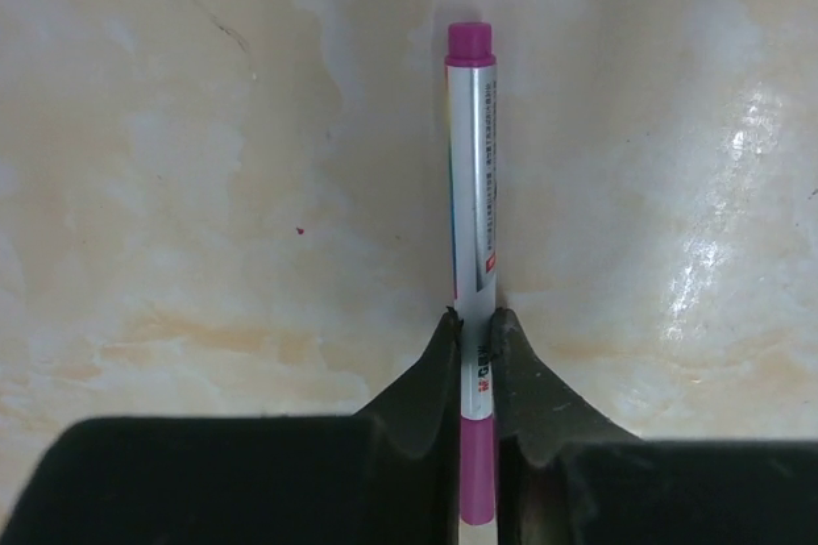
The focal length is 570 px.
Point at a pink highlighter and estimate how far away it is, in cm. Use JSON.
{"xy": [470, 59], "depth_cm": 11.7}
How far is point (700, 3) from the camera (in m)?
0.12
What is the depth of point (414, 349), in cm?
15.7
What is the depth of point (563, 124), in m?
0.13
